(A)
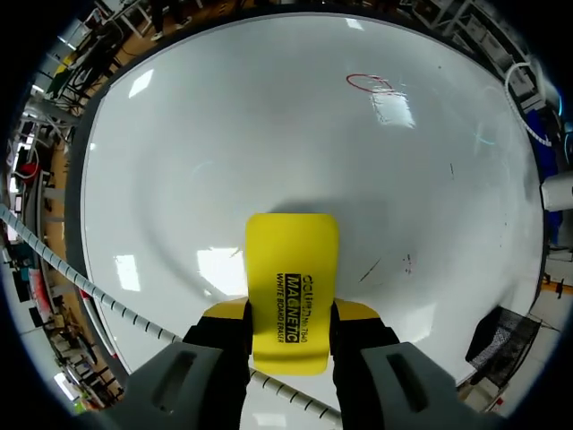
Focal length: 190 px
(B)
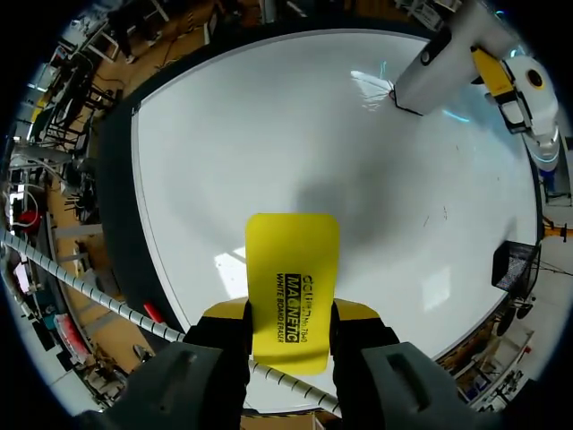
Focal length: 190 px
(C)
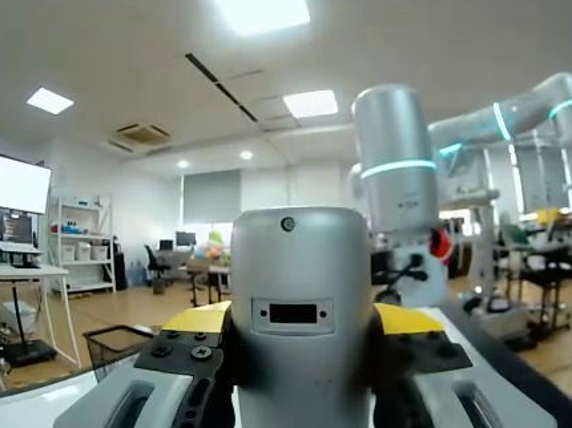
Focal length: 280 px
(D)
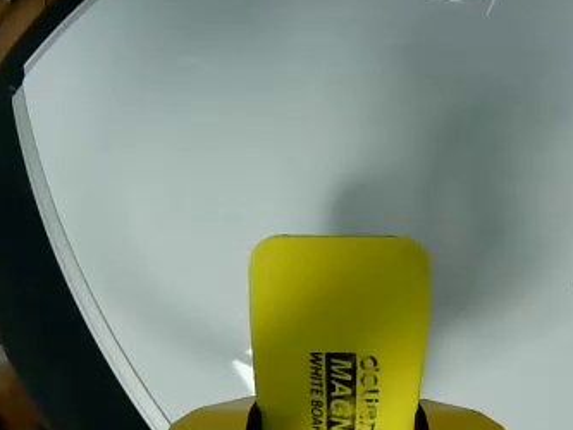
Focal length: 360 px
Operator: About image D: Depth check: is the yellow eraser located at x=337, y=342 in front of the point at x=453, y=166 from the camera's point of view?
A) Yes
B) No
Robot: A
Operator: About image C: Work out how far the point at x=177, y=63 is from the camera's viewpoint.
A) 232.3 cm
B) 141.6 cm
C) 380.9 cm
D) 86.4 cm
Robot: A
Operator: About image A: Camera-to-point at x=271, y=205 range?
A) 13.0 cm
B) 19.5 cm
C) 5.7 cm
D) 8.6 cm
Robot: A
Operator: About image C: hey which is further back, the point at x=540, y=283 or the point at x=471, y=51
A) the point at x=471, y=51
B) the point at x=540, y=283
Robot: A
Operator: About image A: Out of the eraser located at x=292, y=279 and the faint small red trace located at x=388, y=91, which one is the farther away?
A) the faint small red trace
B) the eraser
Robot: A
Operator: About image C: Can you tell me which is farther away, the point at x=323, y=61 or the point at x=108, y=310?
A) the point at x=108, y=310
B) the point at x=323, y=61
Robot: A
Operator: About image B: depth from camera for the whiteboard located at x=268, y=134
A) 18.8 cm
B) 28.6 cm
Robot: A
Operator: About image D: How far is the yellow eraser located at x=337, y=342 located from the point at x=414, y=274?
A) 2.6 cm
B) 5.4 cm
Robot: A
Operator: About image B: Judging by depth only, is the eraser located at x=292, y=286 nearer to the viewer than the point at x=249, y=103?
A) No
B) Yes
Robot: B
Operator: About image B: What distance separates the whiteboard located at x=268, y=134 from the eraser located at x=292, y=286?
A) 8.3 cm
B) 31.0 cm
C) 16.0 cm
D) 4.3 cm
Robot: C
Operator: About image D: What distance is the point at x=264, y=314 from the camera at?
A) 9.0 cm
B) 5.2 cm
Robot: A
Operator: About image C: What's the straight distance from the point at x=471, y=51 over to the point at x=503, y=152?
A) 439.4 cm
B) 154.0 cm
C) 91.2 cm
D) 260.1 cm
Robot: D
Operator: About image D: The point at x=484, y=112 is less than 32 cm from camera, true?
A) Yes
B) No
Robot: A
